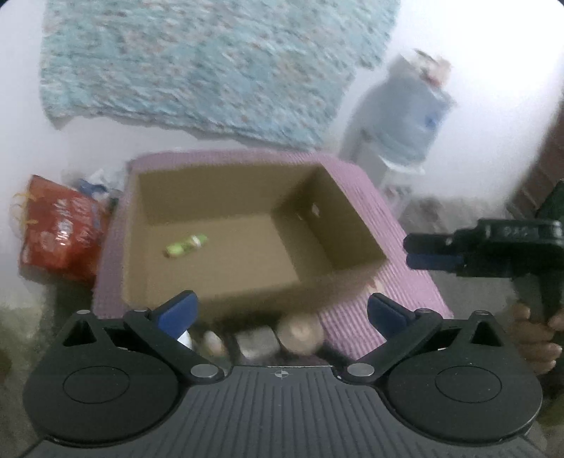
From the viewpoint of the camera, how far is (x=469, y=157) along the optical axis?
1386 mm

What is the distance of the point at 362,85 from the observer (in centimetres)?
93.6

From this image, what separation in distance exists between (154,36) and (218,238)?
0.74 meters

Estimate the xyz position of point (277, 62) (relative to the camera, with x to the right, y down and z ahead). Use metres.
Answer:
(-0.019, -0.599, 0.796)

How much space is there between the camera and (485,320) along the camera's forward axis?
0.07 meters

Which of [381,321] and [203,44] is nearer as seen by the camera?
[381,321]

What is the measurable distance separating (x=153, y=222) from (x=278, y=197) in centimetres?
20.8

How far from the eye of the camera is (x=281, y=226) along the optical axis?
0.45 metres

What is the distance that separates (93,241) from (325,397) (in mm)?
808

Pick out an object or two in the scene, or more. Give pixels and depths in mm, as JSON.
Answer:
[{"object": "pink ribbed mat", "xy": [398, 282], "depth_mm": 420}, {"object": "teal rug", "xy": [197, 60], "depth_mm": 716}, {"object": "red printed bag", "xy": [60, 232], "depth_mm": 525}, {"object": "open cardboard box", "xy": [212, 197], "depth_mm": 391}, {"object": "white stand", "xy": [404, 177], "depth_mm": 1052}]

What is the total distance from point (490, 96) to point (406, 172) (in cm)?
87.8

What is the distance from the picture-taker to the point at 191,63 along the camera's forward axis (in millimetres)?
719

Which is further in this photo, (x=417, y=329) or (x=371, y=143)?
(x=371, y=143)

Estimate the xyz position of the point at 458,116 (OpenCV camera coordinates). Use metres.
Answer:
(0.971, -0.639, 1.126)

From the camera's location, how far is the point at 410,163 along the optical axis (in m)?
1.02

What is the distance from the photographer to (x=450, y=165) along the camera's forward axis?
1.39 metres

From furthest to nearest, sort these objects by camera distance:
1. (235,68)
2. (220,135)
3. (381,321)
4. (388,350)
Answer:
1. (220,135)
2. (235,68)
3. (381,321)
4. (388,350)

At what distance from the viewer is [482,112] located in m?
1.13
